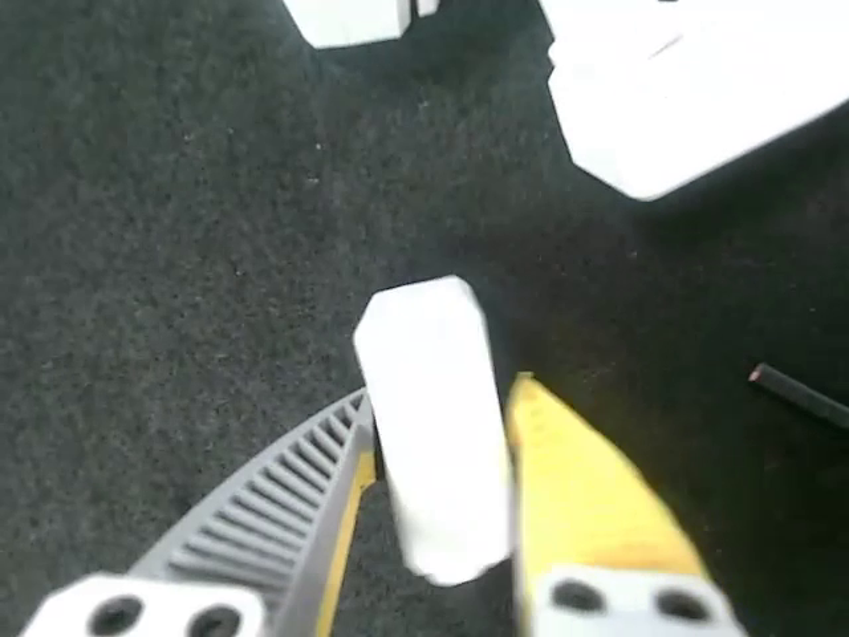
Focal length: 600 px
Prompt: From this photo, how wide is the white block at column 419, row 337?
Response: 21 millimetres

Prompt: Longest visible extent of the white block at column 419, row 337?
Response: 54 millimetres

